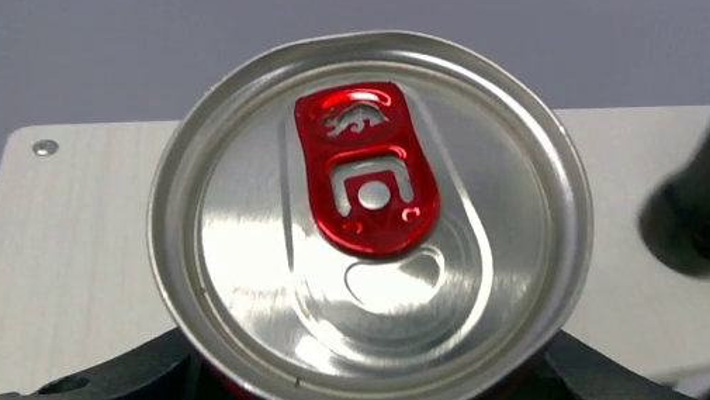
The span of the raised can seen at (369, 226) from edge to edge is 68 millimetres.
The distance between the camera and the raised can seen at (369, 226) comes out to 86 millimetres.
